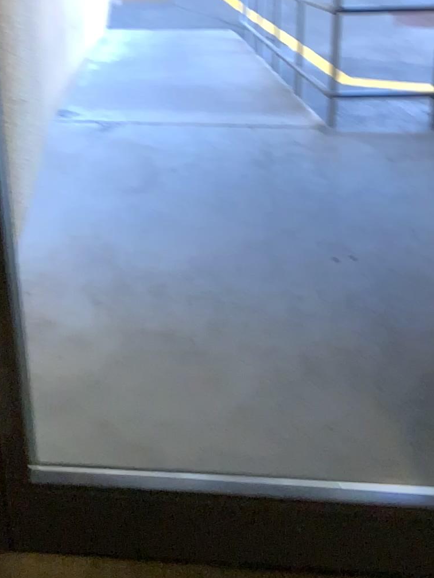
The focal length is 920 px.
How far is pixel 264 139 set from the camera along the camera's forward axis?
3.80 m

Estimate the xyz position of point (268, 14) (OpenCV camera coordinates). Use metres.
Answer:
(0.22, -1.13, 3.69)

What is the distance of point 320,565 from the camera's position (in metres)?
1.96

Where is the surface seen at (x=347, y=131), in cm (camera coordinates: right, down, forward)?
(56, -68, 390)

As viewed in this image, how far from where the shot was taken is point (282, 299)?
112 inches

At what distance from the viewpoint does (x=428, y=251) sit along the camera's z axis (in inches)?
120

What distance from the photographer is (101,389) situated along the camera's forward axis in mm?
2451

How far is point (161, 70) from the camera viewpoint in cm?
375

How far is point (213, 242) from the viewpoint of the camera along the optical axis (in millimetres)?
3121

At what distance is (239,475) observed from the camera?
6.90 ft

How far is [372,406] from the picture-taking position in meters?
2.39

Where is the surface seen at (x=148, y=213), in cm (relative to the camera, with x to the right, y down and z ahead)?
(-25, -28, 330)
